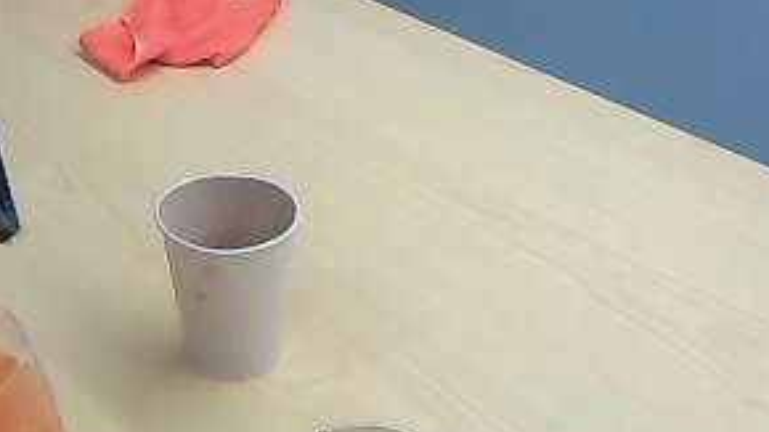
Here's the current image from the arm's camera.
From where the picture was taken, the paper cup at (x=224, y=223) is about 66.4 cm away.
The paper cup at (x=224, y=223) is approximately 6.0 cm in width.
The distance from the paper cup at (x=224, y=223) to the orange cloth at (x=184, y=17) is 38.4 cm.
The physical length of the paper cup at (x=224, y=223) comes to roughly 10.9 cm.
